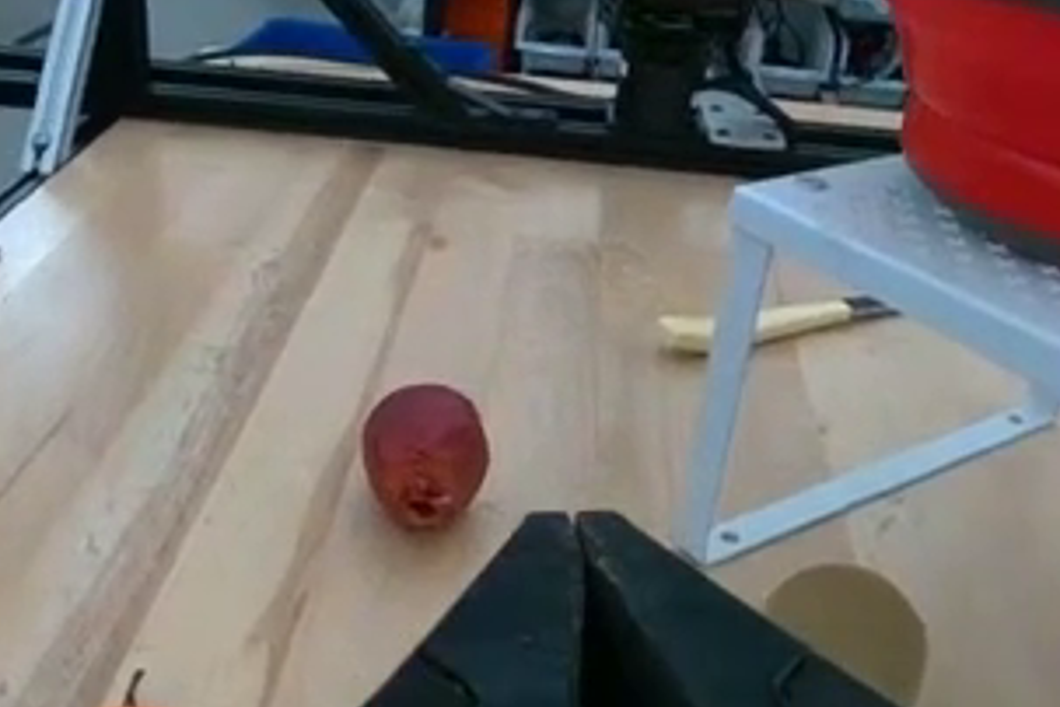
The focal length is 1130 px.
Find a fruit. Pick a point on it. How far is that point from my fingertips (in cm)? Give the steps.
Where the fingertips would meet: at (569, 552), depth ≈ 10.9 cm
Fruit: at (421, 428), depth ≈ 38.9 cm
Ahead = object depth − fingertip depth = 38.9 − 10.9 = 28.0 cm
Right of the fingertips ≈ -2.4 cm
Down from the fingertips ≈ 0.5 cm
Distance = √(ahead² + right² + down²) = √(28.0² + (-2.4)² + 0.5²) = 28.1 cm
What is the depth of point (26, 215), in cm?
61.8
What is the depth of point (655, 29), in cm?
71.2
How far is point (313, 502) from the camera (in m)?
0.412
